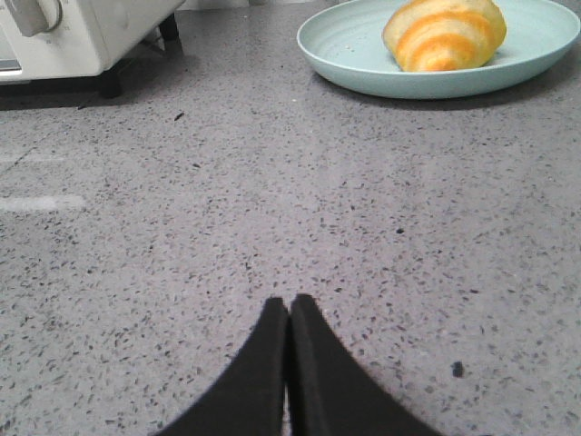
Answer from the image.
Looking at the bread at <445, 31> and the point at <103, 307>, the one further back is the bread at <445, 31>.
In camera coordinates, the point at <451, 147> has a depth of 25.1cm.
From the point at <103, 307> to the bread at <445, 31> it is 26.0cm.
The camera depth at the point at <223, 257> is 20.0cm.
The distance between the camera and the point at <478, 206> comes out to 20.9cm.
Of the point at <428, 204> and the point at <270, 83>, the lower depth value goes to the point at <428, 204>.
